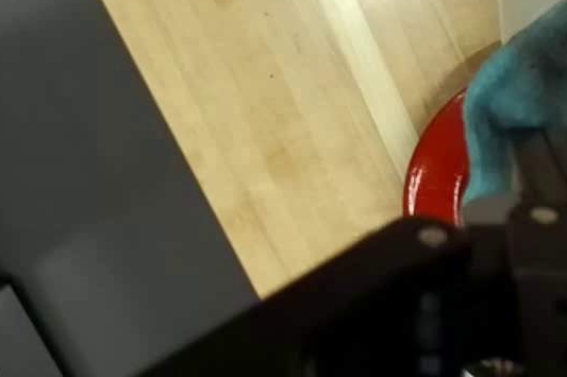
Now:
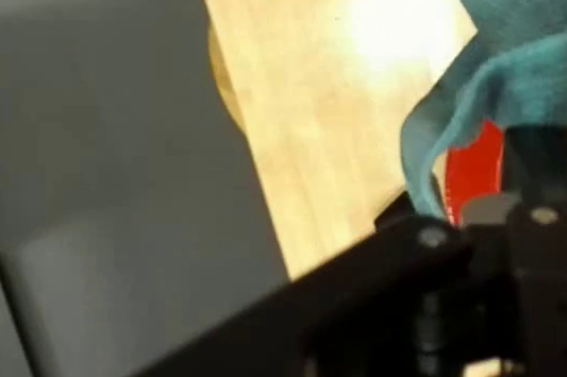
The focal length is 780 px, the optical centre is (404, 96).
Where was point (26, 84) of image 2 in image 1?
[7, 108]
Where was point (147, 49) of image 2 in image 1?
[120, 58]
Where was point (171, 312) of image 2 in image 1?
[191, 309]
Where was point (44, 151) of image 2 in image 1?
[38, 171]
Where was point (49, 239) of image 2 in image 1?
[59, 255]
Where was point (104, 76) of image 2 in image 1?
[83, 90]
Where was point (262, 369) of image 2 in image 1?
on the gripper
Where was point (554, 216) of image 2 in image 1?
on the gripper
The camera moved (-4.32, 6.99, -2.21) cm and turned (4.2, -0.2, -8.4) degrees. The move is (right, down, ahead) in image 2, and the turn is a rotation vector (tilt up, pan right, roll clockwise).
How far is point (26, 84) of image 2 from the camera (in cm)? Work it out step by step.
In image 1: (7, 108)
Lens distortion: small
Without the rotation = (7, 108) rotated by (-4.2, 0.2, 8.4) degrees = (8, 107)
Disparity in y = 107 - 84 = 23 px
Pixels from centre = 107 - 96 = 11 px
Depth = (focal length * move down - pixels from centre * move ahead) / disparity = (780 * 6.99 - 11 * (-2.21)) / 23 = (5452.2 - (-24.31)) / 23 = 5476.51 / 23 = 238.1 cm
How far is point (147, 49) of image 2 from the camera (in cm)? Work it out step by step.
In image 1: (120, 58)
Lens distortion: small
Without the rotation = (120, 58) rotated by (-4.2, 0.2, 8.4) degrees = (128, 74)
Disparity in y = 74 - 49 = 25 px
Pixels from centre = 74 - 96 = -22 px
Depth = (focal length * move down - pixels from centre * move ahead) / disparity = (780 * 6.99 - (-22) * (-2.21)) / 25 = (5452.2 - 48.62) / 25 = 5403.58 / 25 = 216.1 cm
